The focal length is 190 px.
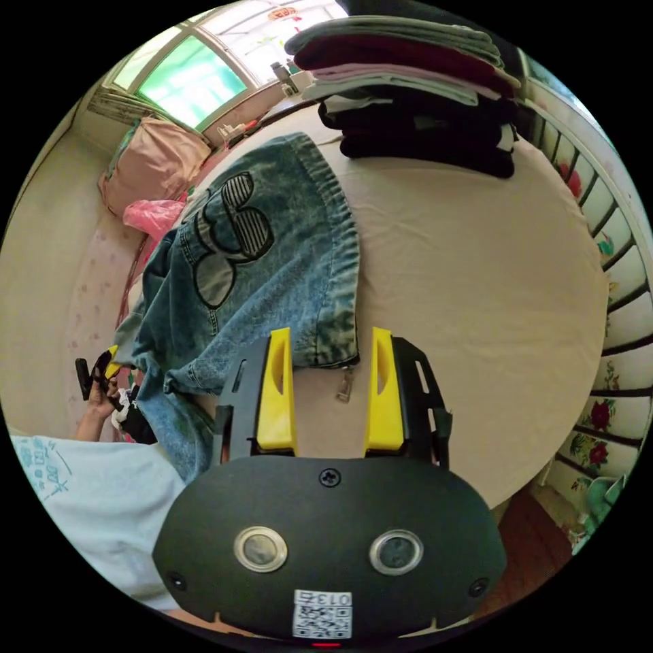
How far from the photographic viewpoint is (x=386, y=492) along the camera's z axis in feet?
0.132

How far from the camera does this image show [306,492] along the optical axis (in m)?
0.041

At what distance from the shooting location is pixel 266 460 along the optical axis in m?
0.048
